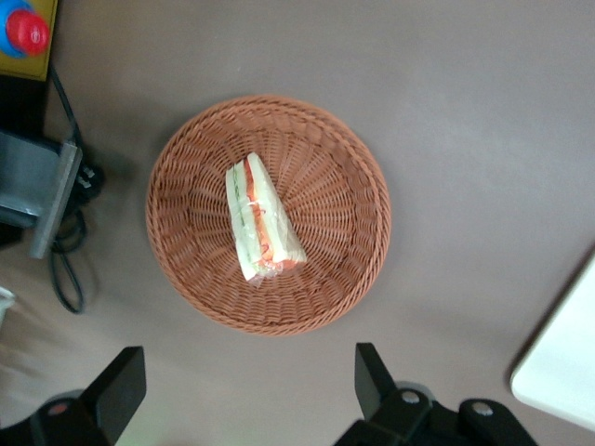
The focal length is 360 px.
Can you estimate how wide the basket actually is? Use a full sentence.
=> The basket is roughly 29.2cm across.
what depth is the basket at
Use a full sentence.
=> The scene depth at the basket is 47.0cm.
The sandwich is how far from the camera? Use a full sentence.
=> The sandwich appears at a camera distance of 38.1cm.
